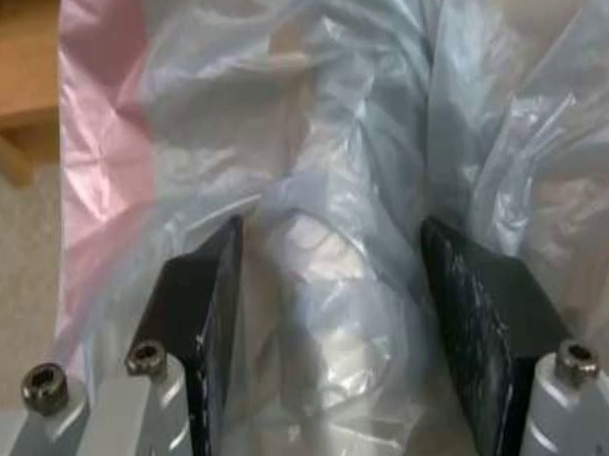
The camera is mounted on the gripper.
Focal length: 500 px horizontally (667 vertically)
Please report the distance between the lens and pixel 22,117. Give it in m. Pixel 22,117 sits about 0.365 metres away.
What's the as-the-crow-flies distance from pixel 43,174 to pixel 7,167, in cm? 2.8 centimetres
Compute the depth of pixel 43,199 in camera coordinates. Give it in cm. That's 41.0 centimetres.
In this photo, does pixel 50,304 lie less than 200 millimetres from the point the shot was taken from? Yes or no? no
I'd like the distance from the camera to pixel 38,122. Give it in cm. Approximately 38.6 centimetres.
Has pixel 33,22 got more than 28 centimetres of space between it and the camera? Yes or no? yes
